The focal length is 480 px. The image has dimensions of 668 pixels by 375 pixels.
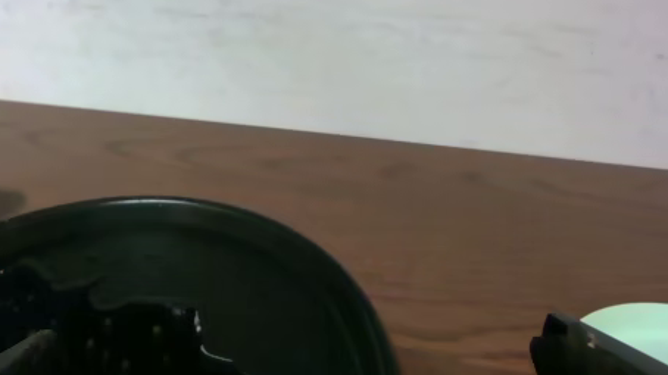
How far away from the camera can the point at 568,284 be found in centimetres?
39.6

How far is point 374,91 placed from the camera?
58.8 cm

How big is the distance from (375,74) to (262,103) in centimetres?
14.8

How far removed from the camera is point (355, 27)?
0.554 meters

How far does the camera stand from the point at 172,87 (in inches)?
24.22

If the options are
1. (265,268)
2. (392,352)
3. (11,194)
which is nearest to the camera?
(392,352)

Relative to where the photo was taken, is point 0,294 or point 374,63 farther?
point 374,63

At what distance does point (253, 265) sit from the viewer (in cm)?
37.4

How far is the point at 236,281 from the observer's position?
1.171ft

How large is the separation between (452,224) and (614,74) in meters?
0.268

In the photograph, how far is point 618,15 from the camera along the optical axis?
0.524 metres

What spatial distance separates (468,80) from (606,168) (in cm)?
19.6

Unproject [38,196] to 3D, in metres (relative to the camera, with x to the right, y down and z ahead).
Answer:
(-0.289, 0.009, 0.441)

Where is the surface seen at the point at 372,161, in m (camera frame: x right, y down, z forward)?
(0.044, -0.031, 0.563)

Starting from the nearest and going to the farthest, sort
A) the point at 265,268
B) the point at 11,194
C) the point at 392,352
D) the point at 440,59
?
the point at 392,352
the point at 265,268
the point at 11,194
the point at 440,59

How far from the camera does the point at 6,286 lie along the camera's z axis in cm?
32.6

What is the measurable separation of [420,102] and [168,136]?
0.313 m

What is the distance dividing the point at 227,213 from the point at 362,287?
5.19 inches

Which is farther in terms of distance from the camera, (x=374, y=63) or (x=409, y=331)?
(x=374, y=63)

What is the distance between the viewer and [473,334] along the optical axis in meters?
0.339

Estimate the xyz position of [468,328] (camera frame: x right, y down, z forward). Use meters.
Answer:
(0.093, 0.099, 0.344)

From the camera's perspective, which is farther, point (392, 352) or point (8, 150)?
point (8, 150)

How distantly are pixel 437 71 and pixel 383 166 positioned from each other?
0.426ft
